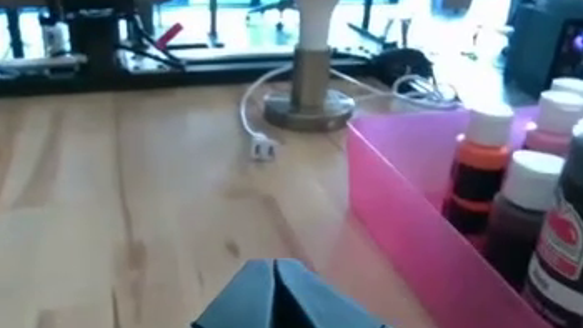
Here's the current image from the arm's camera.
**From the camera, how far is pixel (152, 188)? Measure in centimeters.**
44.4cm.

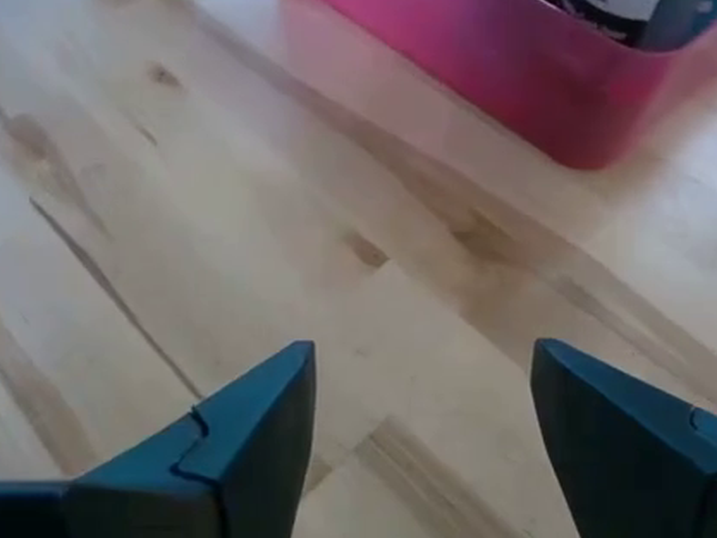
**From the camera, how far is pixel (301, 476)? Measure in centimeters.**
9.1cm.

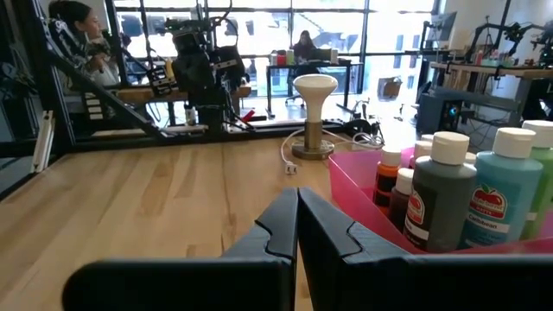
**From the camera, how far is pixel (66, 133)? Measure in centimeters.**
65.9cm.

